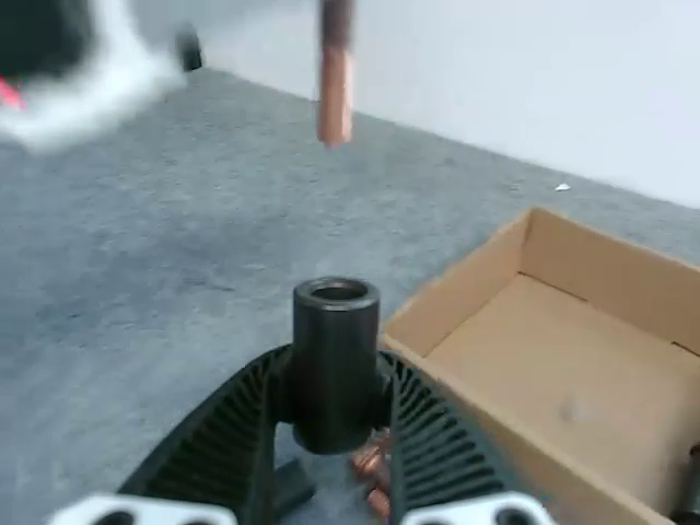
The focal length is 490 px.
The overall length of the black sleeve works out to 0.042 m.
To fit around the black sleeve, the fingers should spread 0.021 m.
